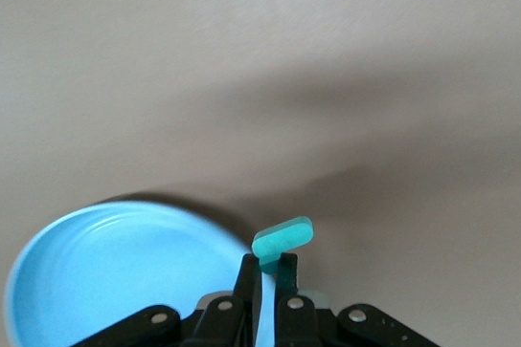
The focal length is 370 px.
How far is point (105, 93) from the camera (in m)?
0.242
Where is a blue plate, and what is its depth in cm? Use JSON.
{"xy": [97, 274], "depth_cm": 27.0}
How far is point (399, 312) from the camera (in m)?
0.268
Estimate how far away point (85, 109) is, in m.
0.245
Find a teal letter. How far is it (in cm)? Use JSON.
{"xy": [283, 239], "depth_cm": 15.1}
